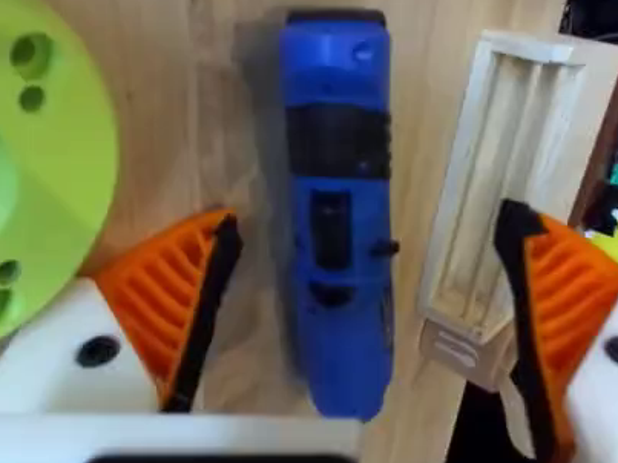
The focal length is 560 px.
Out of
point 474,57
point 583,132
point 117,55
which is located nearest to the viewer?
point 117,55

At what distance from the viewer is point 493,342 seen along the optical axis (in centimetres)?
40.4

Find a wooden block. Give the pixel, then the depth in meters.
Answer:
[502, 187], 0.351 meters

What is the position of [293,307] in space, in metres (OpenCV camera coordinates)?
(-0.008, 0.040, 0.298)

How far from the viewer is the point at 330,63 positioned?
0.187 metres

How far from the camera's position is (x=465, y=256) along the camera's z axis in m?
0.382

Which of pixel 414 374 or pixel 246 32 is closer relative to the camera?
pixel 246 32

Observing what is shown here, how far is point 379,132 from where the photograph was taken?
206mm

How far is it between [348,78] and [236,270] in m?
0.104

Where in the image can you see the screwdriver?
[336,206]

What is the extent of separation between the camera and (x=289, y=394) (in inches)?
13.09

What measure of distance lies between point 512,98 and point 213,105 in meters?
0.201

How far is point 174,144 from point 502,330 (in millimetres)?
292

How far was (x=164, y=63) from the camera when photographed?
0.606 feet

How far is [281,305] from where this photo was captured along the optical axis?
29.0cm

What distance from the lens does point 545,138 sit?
33.4cm

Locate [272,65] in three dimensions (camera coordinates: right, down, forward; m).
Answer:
(-0.014, -0.065, 0.219)

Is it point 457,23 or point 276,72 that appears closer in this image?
point 276,72

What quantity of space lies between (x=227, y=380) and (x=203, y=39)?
16.5cm
